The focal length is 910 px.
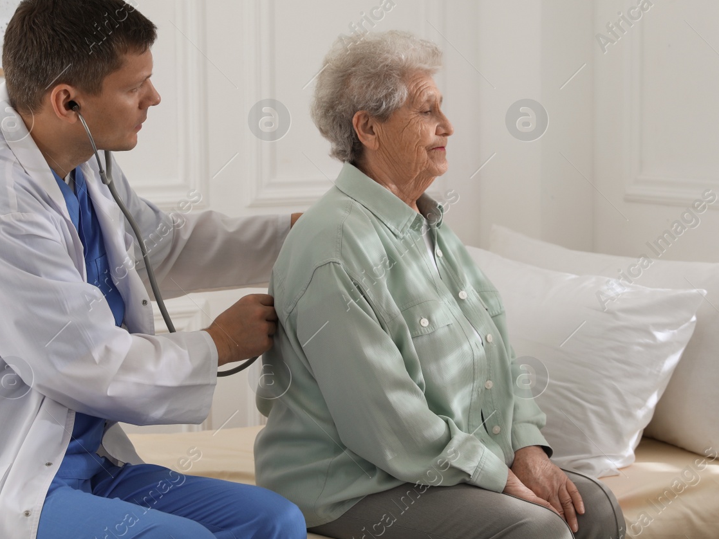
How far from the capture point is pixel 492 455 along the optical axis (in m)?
1.61

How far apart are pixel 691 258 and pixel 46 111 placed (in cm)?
171

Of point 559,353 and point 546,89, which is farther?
point 546,89

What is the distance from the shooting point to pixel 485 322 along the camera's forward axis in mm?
1776

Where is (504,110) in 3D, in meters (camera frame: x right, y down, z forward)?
(0.46, -0.50, 2.86)

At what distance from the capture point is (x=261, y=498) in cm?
152

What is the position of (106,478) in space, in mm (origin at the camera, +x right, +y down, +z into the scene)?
(-431, 357, 1585)

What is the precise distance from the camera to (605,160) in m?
2.73

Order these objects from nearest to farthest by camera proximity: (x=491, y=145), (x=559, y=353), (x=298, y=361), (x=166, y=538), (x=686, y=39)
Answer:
(x=166, y=538) < (x=298, y=361) < (x=559, y=353) < (x=686, y=39) < (x=491, y=145)

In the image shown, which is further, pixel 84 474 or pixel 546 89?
pixel 546 89

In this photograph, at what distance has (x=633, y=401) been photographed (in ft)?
6.36

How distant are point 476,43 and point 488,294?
1346mm

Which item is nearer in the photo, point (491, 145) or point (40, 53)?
point (40, 53)

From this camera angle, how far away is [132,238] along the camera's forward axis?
1.75 m

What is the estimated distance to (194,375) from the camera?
1502mm

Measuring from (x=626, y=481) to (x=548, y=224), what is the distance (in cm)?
106

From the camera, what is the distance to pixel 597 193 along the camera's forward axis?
9.10ft

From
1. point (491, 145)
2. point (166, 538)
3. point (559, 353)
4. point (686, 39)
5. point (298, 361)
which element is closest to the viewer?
point (166, 538)

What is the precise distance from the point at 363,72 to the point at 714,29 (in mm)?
1109

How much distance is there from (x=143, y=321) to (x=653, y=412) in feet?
3.67

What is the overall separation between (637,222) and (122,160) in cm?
147

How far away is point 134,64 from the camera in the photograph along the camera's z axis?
5.01ft

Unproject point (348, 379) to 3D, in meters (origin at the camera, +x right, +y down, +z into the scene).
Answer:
(-0.02, 0.19, 1.55)
